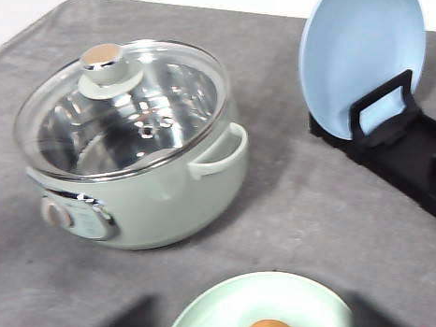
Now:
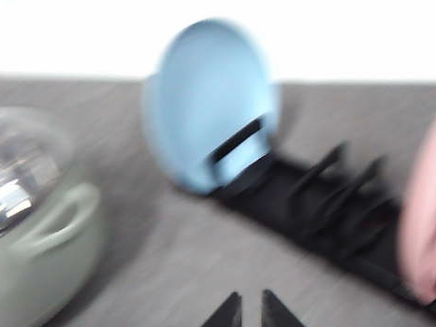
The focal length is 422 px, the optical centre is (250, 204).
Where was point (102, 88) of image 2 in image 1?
[244, 23]
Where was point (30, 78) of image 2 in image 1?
[178, 5]
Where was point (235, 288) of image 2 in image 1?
[360, 235]
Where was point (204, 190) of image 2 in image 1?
[341, 137]
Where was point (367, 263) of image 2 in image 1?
out of view
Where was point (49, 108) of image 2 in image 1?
[195, 39]
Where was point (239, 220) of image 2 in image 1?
[369, 173]
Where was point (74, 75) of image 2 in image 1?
[219, 7]
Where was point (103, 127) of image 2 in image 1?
[244, 63]
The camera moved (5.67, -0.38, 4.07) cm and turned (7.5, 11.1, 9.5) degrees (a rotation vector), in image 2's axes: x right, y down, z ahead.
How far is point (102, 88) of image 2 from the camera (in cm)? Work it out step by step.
Match in image 1: (244, 23)
Lens distortion: small
Corrected for the turn = (244, 23) rotated by (-7.5, -11.1, -9.5) degrees = (138, 91)
Disparity in x = 138 - 102 = 36 px
Pixels from centre = 138 - 250 = -112 px
Depth = (focal length * move right - pixels from centre * move ahead) / disparity = (422 * 5.67 - (-112) * 4.07) / 36 = (2392.74 - (-455.84)) / 36 = 2848.58 / 36 = 79.1 cm
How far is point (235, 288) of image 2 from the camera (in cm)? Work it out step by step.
Match in image 1: (360, 235)
Lens distortion: small
Corrected for the turn = (360, 235) rotated by (-7.5, -11.1, -9.5) degrees = (285, 278)
Disparity in x = 285 - 235 = 50 px
Pixels from centre = 285 - 250 = 35 px
Depth = (focal length * move right - pixels from centre * move ahead) / disparity = (422 * 5.67 - 35 * 4.07) / 50 = (2392.74 - 142.45) / 50 = 2250.29 / 50 = 45.0 cm
